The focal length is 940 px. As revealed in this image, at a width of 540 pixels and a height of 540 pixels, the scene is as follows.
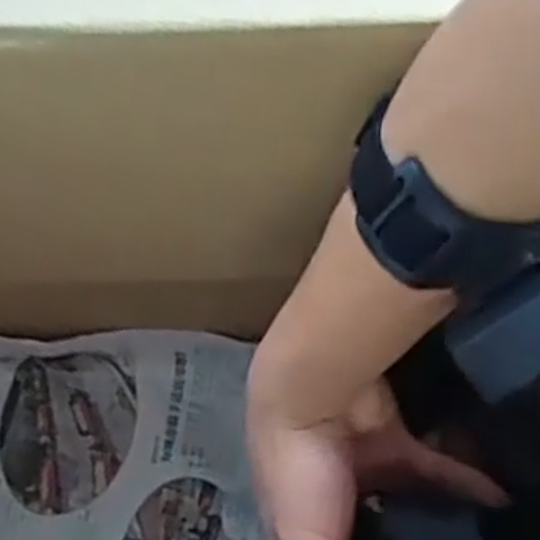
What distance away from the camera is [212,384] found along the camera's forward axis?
533 millimetres

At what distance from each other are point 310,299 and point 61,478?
24.8cm

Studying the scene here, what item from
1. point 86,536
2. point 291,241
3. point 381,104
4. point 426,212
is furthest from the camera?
point 86,536

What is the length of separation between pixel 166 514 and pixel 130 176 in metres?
0.207

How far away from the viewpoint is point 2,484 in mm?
519

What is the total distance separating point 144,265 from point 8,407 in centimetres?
15.6

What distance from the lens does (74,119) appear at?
0.358m

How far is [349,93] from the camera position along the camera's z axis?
0.338m

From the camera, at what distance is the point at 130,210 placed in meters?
0.406

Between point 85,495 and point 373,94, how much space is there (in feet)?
0.947

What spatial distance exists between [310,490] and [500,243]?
12.9 centimetres

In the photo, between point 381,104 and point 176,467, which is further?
point 176,467

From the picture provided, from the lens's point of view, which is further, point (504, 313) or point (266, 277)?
point (266, 277)

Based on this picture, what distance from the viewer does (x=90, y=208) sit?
1.339 feet

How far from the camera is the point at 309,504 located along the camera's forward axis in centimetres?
35.9

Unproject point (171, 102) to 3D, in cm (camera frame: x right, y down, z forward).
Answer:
(-3.6, -6.1, 34.8)

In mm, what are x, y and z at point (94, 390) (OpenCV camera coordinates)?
(-101, 70, 543)

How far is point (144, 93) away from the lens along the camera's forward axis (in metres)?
0.344

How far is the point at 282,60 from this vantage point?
330mm

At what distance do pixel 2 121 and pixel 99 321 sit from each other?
0.159m

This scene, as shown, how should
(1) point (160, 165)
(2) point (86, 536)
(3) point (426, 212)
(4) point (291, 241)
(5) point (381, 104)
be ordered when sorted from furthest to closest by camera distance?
(2) point (86, 536), (4) point (291, 241), (1) point (160, 165), (5) point (381, 104), (3) point (426, 212)

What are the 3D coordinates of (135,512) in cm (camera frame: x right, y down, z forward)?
(-7.3, 13.1, 50.7)

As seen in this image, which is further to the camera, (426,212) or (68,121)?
(68,121)
